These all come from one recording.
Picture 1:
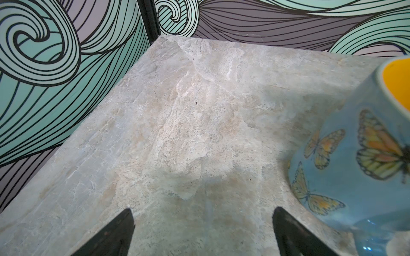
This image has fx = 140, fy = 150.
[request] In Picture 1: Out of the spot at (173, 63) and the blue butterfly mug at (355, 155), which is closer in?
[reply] the blue butterfly mug at (355, 155)
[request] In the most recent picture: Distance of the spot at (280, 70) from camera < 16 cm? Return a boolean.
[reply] false
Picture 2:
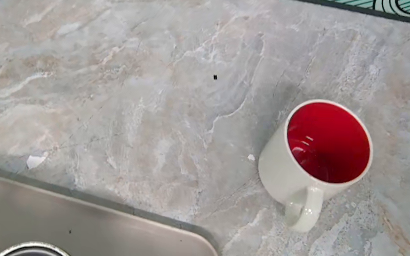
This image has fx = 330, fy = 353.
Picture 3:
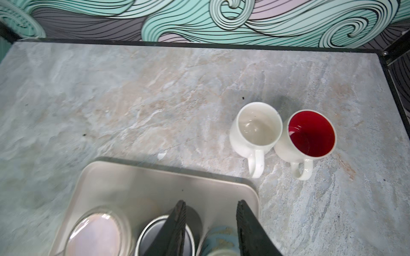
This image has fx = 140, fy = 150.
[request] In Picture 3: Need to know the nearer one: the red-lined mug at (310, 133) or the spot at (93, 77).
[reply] the red-lined mug at (310, 133)
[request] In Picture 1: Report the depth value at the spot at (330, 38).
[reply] 32.6 cm
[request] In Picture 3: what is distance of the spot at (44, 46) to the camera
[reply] 45.7 cm
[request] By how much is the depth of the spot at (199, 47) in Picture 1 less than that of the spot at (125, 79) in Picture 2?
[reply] 8.8 cm
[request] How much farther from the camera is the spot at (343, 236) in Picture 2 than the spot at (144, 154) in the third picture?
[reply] 5.7 cm
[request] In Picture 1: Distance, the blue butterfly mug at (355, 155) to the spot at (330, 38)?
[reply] 37.4 cm
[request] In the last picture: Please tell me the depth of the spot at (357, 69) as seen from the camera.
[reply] 40.3 cm
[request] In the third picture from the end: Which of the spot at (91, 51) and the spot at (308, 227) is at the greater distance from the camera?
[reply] the spot at (91, 51)
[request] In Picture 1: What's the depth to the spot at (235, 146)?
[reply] 19.3 cm
